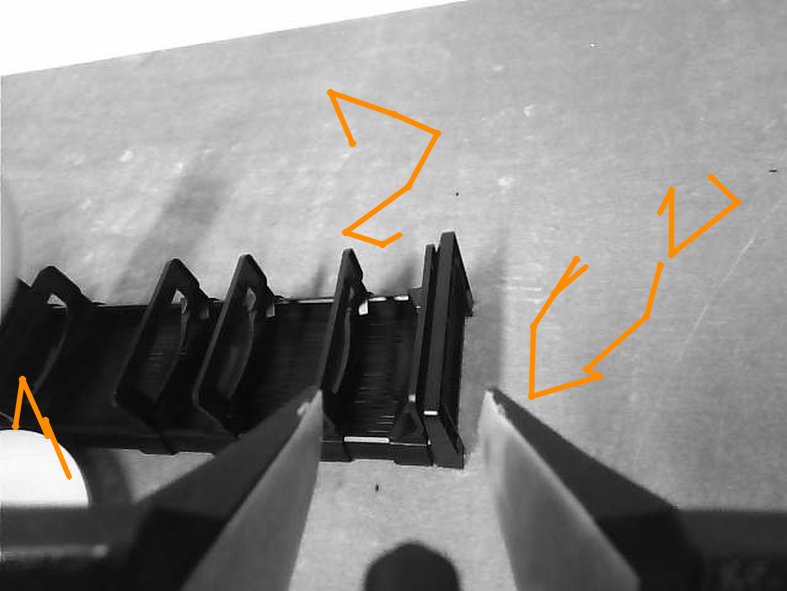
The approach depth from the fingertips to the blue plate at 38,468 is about 21 centimetres.
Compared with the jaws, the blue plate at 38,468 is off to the left.
